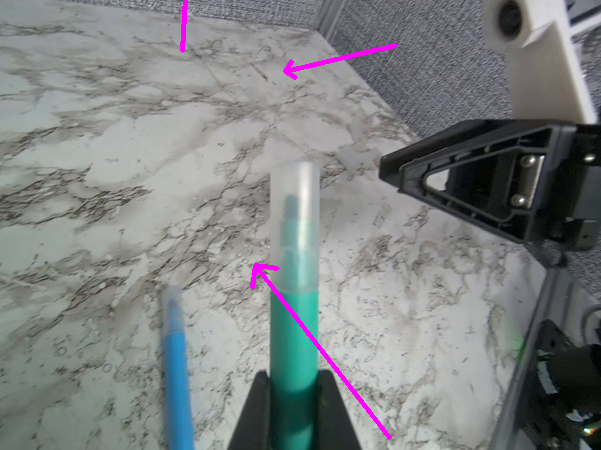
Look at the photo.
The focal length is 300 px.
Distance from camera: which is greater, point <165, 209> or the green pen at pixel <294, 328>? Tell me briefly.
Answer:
Farther: point <165, 209>
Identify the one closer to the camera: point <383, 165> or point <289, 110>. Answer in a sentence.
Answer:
Point <383, 165> is closest.
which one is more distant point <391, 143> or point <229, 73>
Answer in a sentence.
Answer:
Point <391, 143> is the more distant one.
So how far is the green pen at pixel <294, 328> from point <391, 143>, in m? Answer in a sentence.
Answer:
They're about 0.543 metres apart.
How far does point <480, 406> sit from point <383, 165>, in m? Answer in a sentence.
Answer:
My estimate is 0.284 metres.
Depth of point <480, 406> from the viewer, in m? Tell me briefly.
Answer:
Approximately 0.325 metres.
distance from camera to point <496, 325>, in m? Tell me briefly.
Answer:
0.412 metres.
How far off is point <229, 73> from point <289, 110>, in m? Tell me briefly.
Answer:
Roughly 0.107 metres in a straight line.
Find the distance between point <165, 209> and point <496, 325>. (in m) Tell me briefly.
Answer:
Estimated: 0.440 metres.
